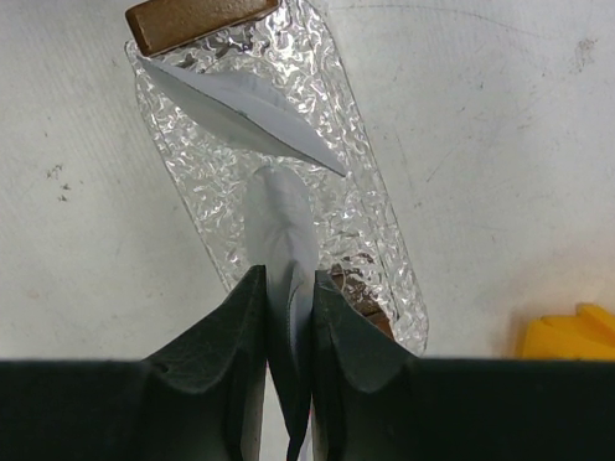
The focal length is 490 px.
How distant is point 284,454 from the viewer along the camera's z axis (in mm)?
366

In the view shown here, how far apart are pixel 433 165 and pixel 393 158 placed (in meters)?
0.026

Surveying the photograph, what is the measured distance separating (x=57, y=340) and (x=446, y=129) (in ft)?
0.925

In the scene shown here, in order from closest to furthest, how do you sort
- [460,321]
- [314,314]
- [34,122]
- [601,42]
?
[314,314]
[34,122]
[601,42]
[460,321]

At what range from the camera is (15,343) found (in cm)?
31.1

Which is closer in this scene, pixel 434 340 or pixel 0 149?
pixel 0 149

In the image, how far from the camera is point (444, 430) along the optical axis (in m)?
0.032

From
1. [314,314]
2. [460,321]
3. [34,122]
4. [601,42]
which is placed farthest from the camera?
[460,321]

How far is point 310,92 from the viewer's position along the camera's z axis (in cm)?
28.1

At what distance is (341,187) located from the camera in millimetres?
302

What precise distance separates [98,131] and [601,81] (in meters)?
0.306

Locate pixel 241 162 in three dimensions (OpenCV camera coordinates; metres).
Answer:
(-0.038, -0.039, 0.280)

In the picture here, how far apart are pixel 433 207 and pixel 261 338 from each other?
229 mm

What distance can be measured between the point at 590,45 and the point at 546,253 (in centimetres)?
13.5

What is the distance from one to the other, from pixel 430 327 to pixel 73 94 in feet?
0.892

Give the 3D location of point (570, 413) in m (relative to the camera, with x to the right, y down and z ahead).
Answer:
(0.017, 0.012, 0.032)

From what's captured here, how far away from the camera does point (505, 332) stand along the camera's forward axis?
35.4cm

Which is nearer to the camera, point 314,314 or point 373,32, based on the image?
point 314,314

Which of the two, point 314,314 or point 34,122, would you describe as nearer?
point 314,314

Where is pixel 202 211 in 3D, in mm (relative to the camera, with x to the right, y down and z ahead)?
(-64, -12, 296)

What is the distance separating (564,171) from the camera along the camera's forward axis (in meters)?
0.319

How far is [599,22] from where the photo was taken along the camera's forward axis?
290mm

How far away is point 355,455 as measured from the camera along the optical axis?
0.058 m
